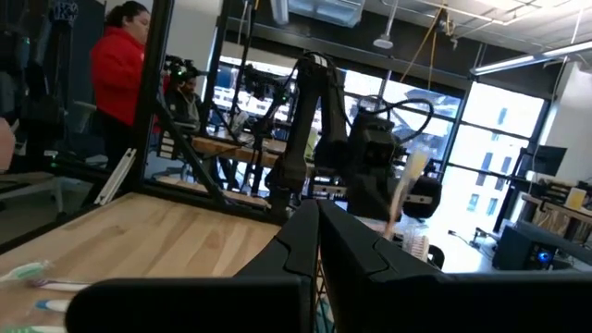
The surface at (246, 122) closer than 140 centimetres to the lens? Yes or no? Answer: no
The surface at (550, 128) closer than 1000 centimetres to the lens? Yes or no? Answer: yes
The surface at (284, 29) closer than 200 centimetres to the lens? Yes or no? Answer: no
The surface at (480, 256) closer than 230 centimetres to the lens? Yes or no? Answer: no
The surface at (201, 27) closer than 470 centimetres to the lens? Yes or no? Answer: yes
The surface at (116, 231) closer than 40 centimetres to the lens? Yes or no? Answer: no
